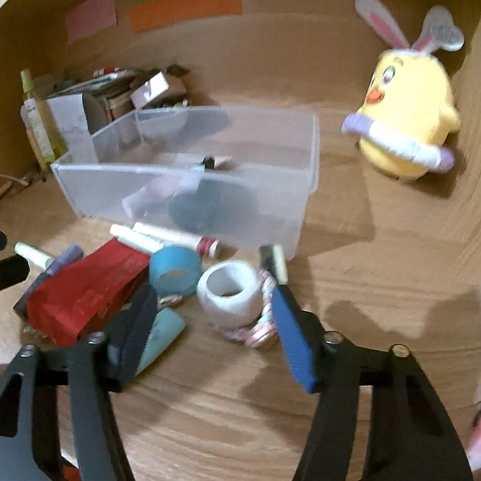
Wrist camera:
Question: In a Ken Burns effect going from the yellow chick plush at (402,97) to the white tape roll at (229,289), does the view drift right or left?
[A] right [B] left
Answer: B

Question: Is the left half of the image free of the yellow chick plush?
[A] yes [B] no
Answer: A

Question: With pixel rows counted downward from the top edge, which has the larger row number, the yellow chick plush or the white tape roll?
[A] the white tape roll [B] the yellow chick plush
Answer: A

Question: A horizontal line sweeps down the photo from the top edge. Which of the white tape roll or the yellow chick plush does it touch first?
[A] the yellow chick plush [B] the white tape roll
Answer: A

